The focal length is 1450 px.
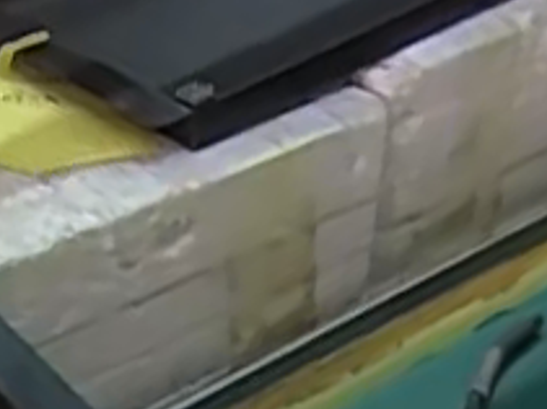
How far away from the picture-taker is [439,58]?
830mm

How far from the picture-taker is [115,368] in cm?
73.2

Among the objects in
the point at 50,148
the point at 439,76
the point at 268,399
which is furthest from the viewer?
the point at 439,76

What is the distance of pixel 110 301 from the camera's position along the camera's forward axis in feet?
2.334

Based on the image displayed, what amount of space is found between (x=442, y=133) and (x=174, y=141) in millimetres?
188

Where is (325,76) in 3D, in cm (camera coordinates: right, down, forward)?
(2.8, -7.1, 79.8)

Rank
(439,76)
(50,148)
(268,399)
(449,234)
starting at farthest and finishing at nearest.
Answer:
(449,234), (439,76), (50,148), (268,399)

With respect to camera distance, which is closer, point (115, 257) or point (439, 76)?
point (115, 257)

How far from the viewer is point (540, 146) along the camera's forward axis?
949mm

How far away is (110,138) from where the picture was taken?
730 millimetres

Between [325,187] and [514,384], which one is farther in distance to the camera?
[325,187]

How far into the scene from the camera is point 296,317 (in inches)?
32.52

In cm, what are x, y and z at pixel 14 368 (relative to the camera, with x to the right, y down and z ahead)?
(-10.3, 6.6, 57.2)

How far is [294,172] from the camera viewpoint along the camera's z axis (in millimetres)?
758

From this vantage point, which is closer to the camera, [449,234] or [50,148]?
[50,148]

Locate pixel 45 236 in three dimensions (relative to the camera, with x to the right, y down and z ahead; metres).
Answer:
(-0.106, 0.015, 0.666)

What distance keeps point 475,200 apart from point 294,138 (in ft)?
0.675

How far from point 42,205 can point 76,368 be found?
8.7 centimetres

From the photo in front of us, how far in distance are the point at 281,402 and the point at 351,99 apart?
0.211m

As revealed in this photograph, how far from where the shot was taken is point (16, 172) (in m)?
0.711

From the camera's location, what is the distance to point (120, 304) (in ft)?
2.355

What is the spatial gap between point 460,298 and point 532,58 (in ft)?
0.751

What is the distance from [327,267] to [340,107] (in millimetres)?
101
